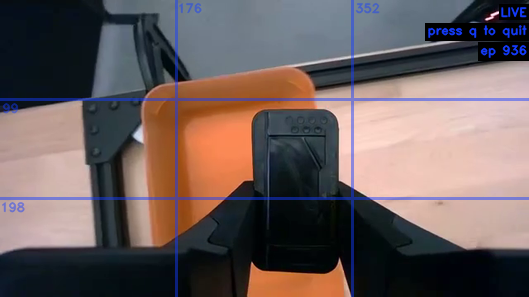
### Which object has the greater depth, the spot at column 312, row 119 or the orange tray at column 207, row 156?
the orange tray at column 207, row 156

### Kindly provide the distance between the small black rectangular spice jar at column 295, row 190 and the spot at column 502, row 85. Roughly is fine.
~27 cm

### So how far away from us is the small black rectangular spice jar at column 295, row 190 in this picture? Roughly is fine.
~9 cm

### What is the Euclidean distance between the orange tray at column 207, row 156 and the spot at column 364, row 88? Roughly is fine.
~16 cm

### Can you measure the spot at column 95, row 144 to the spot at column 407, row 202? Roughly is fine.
~28 cm

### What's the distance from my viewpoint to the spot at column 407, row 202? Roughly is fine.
~24 cm

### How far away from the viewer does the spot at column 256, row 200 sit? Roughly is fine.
~9 cm

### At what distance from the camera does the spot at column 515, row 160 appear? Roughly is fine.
~24 cm

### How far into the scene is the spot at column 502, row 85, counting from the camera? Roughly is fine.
~25 cm

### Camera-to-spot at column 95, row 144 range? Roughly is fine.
~23 cm

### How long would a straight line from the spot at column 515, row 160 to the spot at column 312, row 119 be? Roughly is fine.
~26 cm

